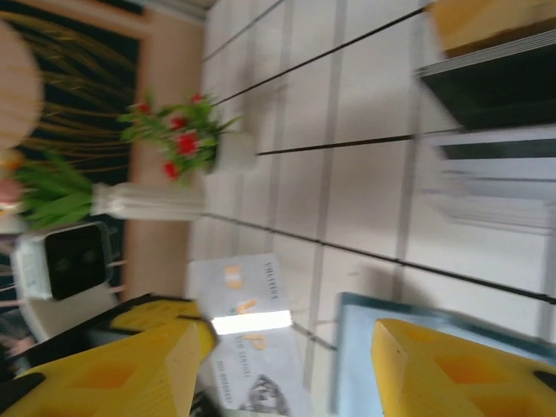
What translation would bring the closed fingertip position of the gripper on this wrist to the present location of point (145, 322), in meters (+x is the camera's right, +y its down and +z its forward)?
(-0.076, 0.028, 0.098)

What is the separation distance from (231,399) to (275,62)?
0.398 meters

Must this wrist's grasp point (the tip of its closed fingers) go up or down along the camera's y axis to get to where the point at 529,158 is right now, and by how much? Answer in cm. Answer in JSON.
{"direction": "up", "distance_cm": 6.0}

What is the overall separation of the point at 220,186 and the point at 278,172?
0.183 metres

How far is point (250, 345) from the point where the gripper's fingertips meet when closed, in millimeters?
88

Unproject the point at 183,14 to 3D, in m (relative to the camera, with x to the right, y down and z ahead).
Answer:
(-0.199, -0.418, 0.719)

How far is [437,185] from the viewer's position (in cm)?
24.9

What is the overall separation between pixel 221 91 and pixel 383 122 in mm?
380

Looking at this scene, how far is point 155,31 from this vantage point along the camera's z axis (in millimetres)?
697

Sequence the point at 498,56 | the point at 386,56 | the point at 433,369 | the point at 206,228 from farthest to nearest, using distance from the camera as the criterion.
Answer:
the point at 206,228
the point at 386,56
the point at 498,56
the point at 433,369

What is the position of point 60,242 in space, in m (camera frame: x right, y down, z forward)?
(-0.128, 0.018, 0.200)

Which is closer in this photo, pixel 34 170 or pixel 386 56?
pixel 386 56

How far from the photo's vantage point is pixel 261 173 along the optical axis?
0.468 meters

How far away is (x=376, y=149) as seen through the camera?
0.982 ft

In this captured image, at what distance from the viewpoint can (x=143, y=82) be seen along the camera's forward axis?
695 mm

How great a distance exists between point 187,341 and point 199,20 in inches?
31.72

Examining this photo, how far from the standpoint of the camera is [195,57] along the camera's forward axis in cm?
74.1

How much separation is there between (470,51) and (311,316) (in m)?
0.277

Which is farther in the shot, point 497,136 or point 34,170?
point 34,170

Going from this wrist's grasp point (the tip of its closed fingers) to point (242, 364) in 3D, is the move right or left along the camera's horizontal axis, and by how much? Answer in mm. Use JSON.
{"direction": "left", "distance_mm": 20}

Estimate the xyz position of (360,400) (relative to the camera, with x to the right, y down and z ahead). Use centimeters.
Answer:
(6.9, 15.6, 28.1)

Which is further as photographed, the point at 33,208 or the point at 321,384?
the point at 33,208

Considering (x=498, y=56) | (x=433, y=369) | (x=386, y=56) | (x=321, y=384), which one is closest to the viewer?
(x=433, y=369)

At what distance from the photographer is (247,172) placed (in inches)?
19.63

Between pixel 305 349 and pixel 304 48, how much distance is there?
0.340 metres

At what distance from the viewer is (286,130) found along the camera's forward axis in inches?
16.57

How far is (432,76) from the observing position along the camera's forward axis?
18.2cm
